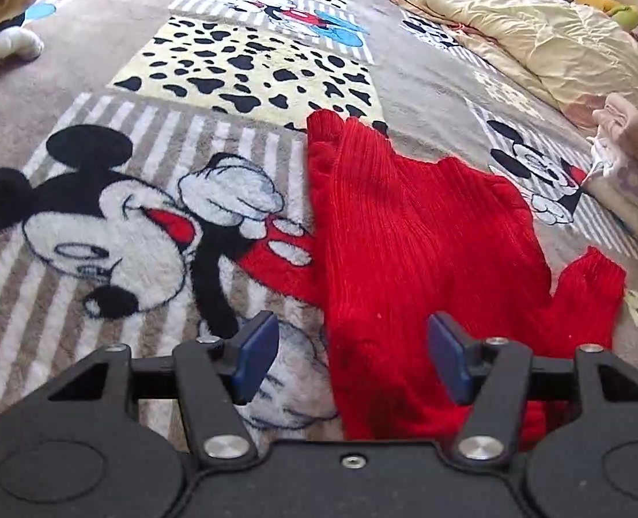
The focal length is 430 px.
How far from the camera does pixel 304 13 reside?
2.316ft

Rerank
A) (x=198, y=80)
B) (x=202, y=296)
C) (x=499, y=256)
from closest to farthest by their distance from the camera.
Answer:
(x=202, y=296)
(x=499, y=256)
(x=198, y=80)

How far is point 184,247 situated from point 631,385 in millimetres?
254

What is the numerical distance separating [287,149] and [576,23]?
1.001m

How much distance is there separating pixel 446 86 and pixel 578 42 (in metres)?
0.507

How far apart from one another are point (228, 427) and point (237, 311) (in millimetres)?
188

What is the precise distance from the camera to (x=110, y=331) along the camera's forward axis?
21.5cm

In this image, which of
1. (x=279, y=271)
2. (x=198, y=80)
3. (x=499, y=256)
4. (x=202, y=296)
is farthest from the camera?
(x=198, y=80)

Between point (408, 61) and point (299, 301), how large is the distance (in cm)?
59.0

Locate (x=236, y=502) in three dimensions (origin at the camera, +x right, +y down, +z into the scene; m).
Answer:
(-0.012, 0.034, 0.052)

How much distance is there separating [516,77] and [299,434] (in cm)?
96.5

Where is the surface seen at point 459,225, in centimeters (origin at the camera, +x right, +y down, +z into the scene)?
(11.9, -2.7, 34.9)

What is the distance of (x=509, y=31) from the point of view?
0.897 m

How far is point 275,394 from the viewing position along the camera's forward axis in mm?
227

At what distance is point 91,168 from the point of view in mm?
287

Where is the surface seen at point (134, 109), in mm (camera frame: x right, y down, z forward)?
(-172, -134, 352)

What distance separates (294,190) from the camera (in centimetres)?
34.5

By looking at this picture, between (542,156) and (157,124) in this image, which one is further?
(542,156)

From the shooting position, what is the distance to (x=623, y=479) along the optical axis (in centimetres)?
4.5

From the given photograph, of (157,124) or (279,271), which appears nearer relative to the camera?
(279,271)

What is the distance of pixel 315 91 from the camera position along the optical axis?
0.477 meters

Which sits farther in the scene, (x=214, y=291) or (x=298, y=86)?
(x=298, y=86)

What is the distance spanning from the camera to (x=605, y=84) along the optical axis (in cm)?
78.9
